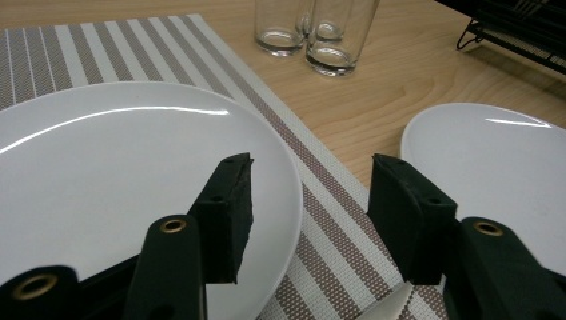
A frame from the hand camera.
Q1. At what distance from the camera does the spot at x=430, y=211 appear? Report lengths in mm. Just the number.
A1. 70

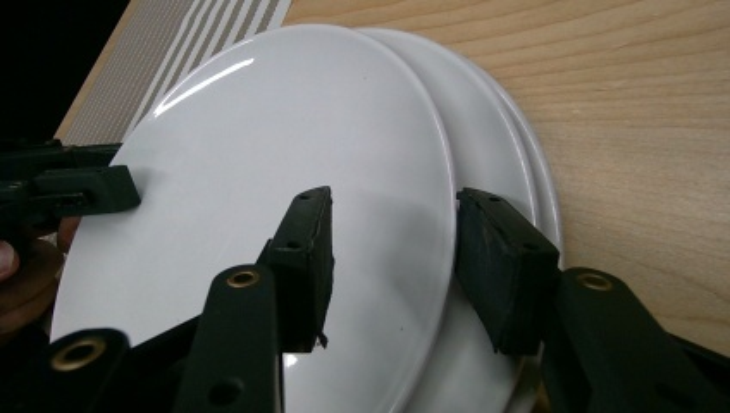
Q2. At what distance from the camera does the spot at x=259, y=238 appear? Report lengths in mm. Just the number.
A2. 172

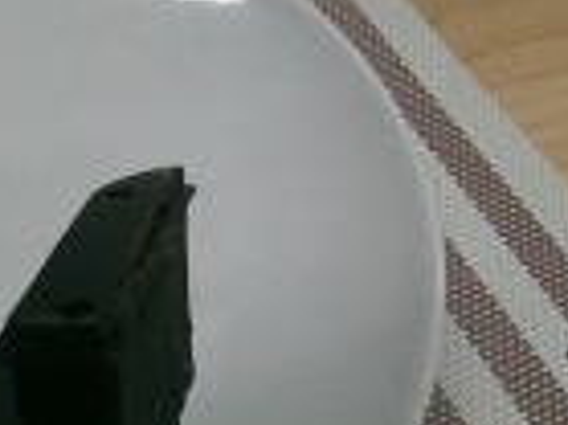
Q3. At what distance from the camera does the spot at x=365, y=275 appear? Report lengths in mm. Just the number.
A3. 170

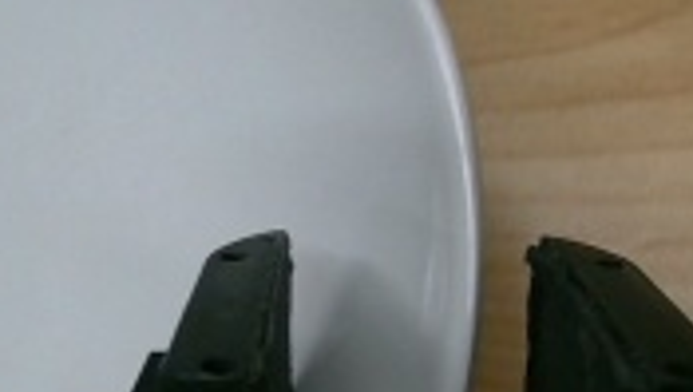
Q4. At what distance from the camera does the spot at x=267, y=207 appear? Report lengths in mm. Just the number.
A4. 141

